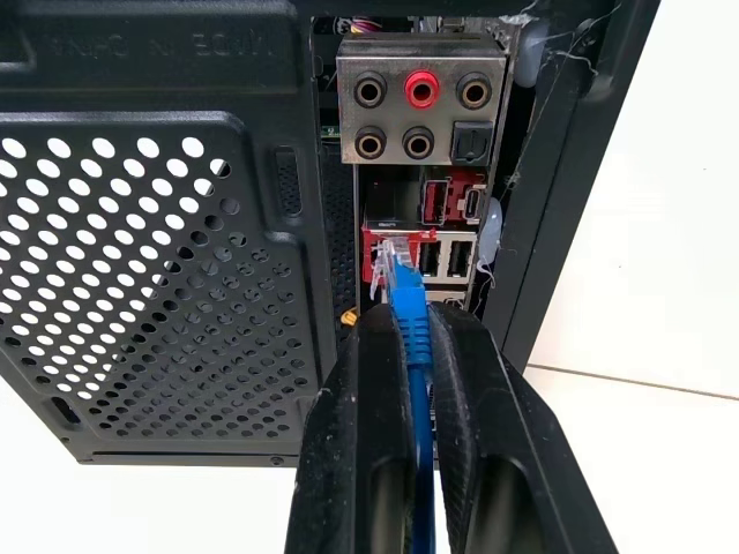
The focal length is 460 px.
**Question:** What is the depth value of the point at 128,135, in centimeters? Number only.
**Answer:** 10.5

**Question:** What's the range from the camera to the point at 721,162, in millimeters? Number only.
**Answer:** 198

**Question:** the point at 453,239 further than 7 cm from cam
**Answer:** Yes.

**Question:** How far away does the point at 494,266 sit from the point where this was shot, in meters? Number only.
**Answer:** 0.133

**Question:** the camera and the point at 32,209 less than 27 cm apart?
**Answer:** Yes.

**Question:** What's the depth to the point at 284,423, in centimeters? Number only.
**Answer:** 18.6

